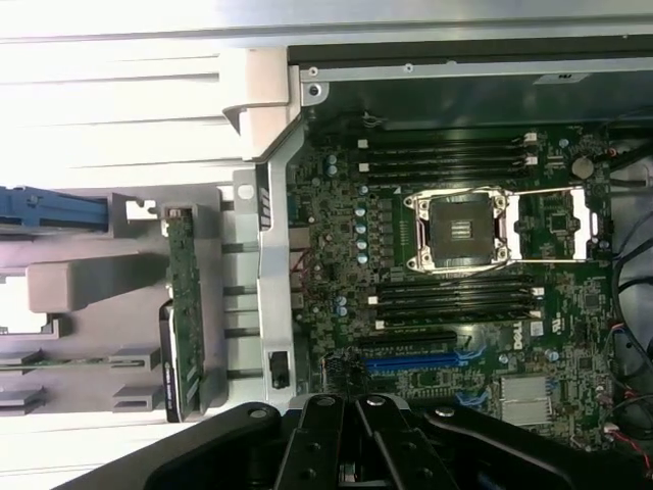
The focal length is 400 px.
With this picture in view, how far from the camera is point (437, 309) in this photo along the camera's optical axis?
1.184 feet

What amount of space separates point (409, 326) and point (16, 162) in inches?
15.44

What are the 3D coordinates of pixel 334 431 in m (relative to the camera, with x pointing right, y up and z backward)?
(0.002, -0.042, -0.092)

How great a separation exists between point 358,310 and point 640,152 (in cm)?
30.8

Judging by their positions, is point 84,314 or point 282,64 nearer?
point 282,64

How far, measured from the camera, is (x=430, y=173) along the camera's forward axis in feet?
1.17

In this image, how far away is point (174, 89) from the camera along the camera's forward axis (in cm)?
36.9

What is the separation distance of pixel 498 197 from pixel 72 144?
15.45 inches

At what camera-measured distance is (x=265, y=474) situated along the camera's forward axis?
0.10 m

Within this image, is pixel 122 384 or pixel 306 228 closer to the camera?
pixel 306 228

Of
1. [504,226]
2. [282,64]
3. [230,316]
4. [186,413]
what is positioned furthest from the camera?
[230,316]

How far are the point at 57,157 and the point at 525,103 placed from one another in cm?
40.6

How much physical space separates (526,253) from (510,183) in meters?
0.07

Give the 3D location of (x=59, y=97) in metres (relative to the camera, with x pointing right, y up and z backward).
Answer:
(-0.246, 0.141, -0.368)

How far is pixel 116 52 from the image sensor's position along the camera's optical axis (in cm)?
36.7

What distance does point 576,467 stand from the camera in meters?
0.08

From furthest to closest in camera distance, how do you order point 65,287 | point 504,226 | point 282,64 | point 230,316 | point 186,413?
point 230,316 > point 504,226 > point 186,413 > point 65,287 > point 282,64

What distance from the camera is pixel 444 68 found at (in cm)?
21.1

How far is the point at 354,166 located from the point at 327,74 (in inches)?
5.82

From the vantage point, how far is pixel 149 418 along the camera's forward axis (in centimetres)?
37.9

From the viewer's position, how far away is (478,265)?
14.23 inches

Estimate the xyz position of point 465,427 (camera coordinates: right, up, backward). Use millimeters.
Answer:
(34, -43, -96)
